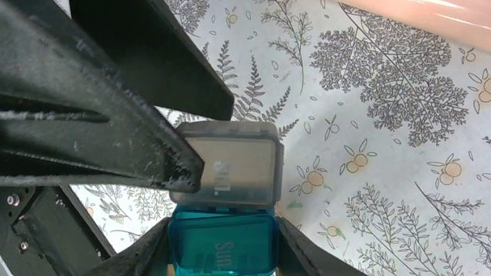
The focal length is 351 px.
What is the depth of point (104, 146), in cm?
10.8
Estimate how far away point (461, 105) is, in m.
0.239
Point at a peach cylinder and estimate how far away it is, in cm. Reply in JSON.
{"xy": [430, 11], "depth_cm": 22.3}
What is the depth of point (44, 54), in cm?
9.2
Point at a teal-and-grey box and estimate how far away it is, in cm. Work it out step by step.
Position in the image: (224, 262)
Edge pixels: (172, 199), (273, 205)
Size in the image = √((273 − 172)² + (205 − 199)²) = 101 px
Actual size ≈ 3.6 cm
Depth = focal length × actual size / size in the image = 351 × 3.6 / 101 = 12.5 cm
